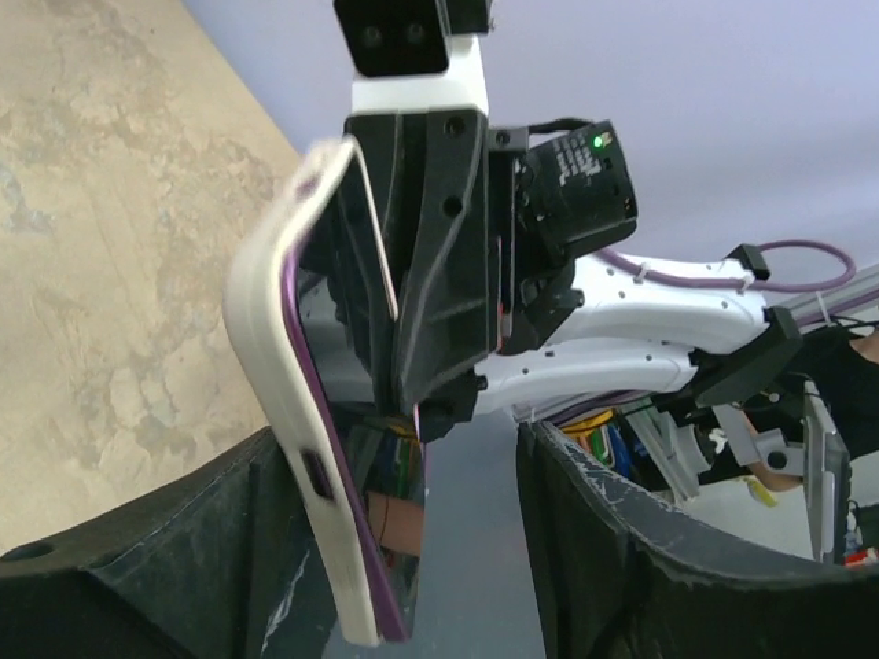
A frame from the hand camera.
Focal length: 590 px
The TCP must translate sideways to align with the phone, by 0.02 meters left.
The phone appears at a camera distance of 0.11 meters.
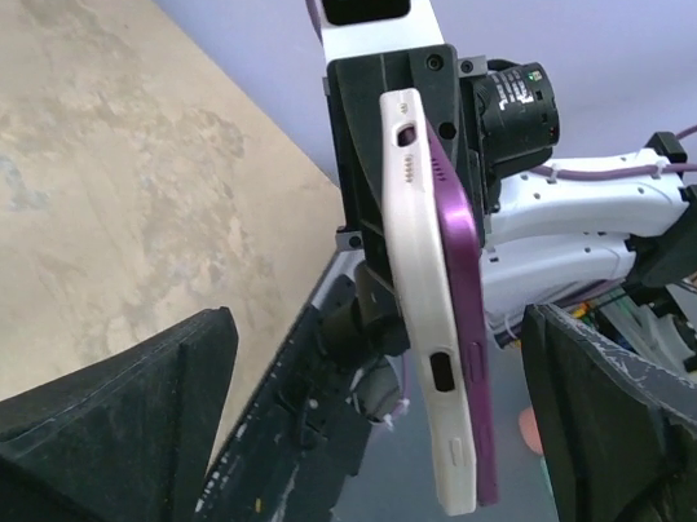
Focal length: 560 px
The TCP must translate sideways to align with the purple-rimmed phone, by 0.02 meters right.
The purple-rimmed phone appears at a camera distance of 0.13 meters.
